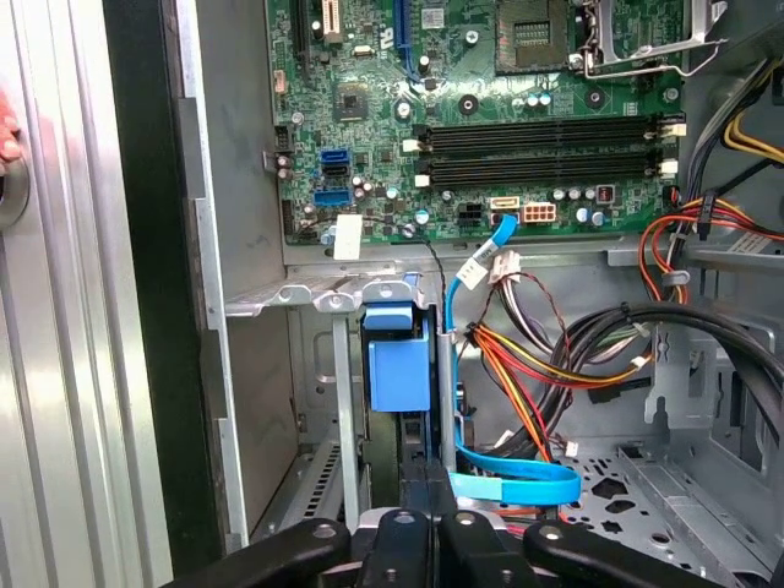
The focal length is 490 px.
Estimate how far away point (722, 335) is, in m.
0.224
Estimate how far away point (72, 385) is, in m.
0.355
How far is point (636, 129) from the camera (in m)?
0.280
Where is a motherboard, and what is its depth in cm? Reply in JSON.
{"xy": [434, 116], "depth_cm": 29.2}
